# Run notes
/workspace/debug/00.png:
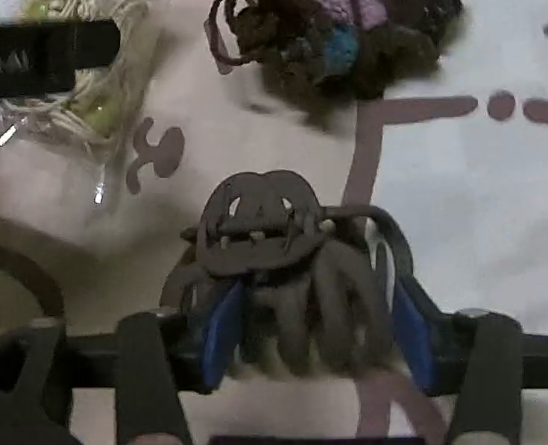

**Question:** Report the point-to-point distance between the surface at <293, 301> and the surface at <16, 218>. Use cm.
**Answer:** 17.1 cm.

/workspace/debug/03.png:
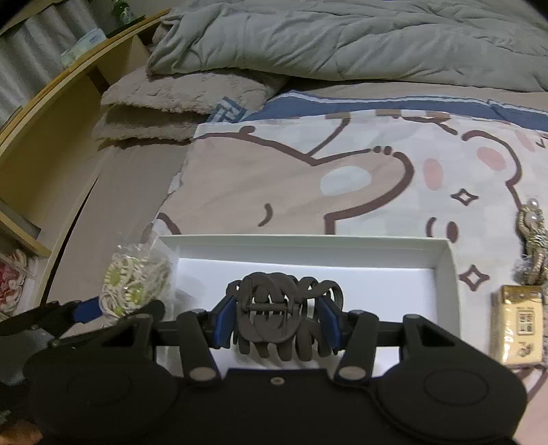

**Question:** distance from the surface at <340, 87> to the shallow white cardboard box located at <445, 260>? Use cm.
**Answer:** 44.6 cm.

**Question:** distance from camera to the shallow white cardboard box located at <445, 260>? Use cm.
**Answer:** 18.7 cm.

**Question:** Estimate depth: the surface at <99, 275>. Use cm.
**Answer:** 36.5 cm.

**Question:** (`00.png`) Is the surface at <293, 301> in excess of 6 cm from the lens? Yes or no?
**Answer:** Yes.

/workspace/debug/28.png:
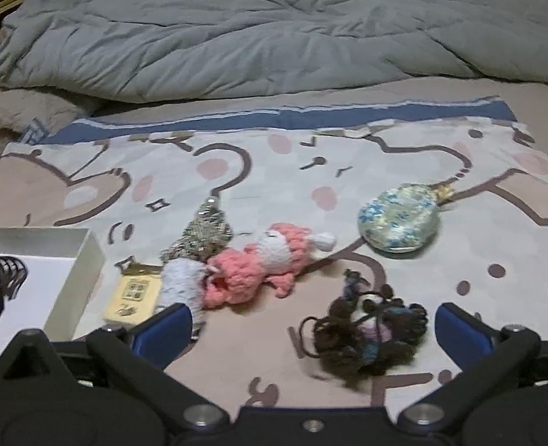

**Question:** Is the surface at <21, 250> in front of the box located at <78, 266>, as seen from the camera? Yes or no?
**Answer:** No.

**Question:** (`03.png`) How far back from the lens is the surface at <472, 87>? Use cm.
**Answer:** 35.5 cm.

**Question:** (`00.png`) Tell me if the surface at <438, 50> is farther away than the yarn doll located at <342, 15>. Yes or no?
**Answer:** Yes.

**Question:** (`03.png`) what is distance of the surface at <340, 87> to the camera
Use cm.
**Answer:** 47.0 cm.

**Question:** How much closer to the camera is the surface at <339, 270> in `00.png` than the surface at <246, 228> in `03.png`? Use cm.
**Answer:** 18.2 cm.

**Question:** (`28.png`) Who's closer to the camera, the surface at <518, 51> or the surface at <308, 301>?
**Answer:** The surface at <308, 301>.

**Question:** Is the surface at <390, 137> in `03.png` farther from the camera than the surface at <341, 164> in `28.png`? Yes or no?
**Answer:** No.

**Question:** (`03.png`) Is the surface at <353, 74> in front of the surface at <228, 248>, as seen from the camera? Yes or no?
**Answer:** No.

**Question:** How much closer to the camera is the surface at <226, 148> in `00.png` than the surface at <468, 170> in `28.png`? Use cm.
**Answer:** 21.3 cm.

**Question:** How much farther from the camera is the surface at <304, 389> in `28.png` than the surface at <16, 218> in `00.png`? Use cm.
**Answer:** 4.1 cm.

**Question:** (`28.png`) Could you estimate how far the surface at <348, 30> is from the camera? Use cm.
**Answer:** 68.1 cm.

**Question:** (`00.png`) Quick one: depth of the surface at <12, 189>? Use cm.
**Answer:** 25.3 cm.

